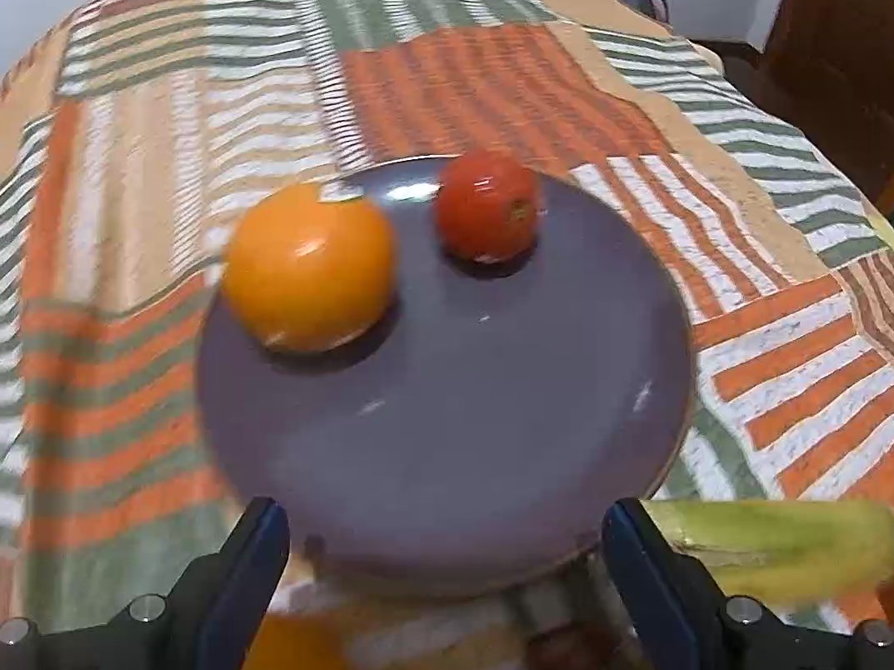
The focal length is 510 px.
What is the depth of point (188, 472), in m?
0.174
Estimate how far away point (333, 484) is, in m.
0.167
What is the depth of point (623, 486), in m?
0.157
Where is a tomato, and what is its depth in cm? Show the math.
Position in the image: (486, 207)
Endpoints: (436, 198), (538, 215)
Span in the image = sqrt((538 - 436)^2 + (215 - 198)^2) = 103 px
Real span ≈ 4.1 cm
Depth = focal length * real span / span in the image = 510 * 4.1 / 103 = 20.3 cm
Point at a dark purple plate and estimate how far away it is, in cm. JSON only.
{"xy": [462, 448], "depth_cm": 17.7}
